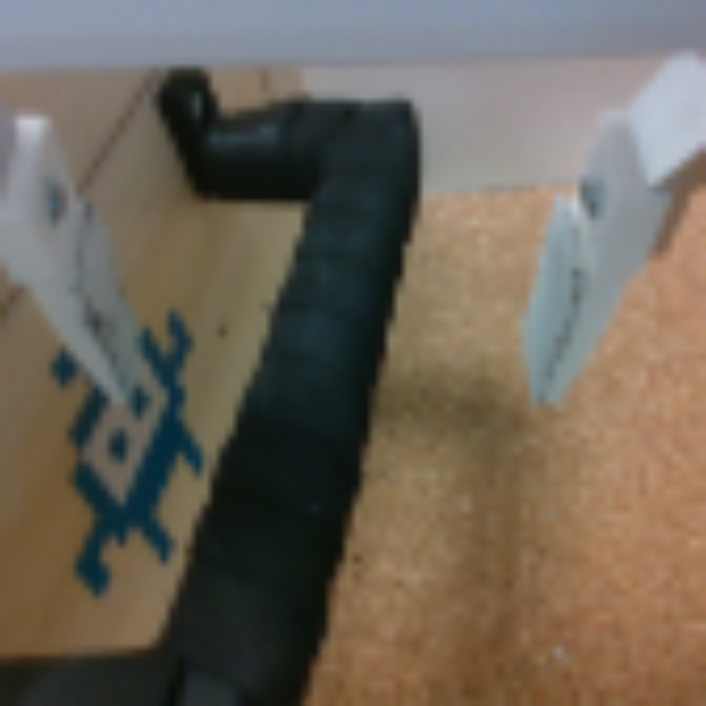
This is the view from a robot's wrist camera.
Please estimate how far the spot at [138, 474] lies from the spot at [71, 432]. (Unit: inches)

1.3 inches

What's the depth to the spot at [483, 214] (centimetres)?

46.4 centimetres

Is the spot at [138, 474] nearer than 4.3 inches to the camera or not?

no

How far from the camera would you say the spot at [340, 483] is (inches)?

7.1 inches

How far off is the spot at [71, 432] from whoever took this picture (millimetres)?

228 millimetres

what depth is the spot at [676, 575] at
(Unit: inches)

12.0 inches

